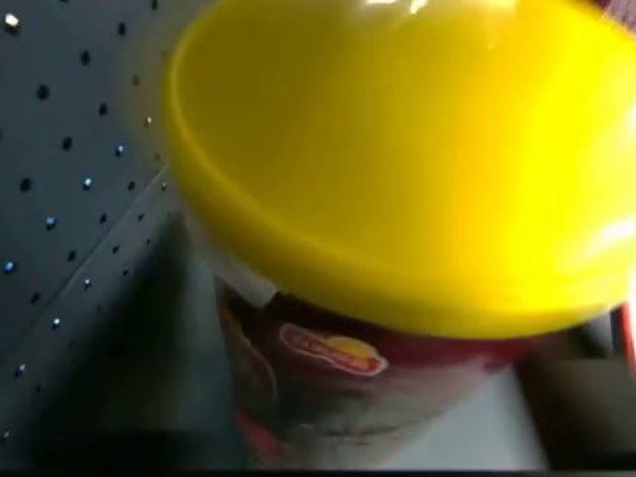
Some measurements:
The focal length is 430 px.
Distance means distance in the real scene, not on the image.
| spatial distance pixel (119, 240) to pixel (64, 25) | 11 centimetres |
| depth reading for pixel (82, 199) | 20 centimetres |
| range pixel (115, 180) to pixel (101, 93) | 5 centimetres |
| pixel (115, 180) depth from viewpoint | 22 centimetres |
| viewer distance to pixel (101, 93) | 19 centimetres |
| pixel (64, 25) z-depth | 16 centimetres |
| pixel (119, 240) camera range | 24 centimetres |
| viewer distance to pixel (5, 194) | 16 centimetres |
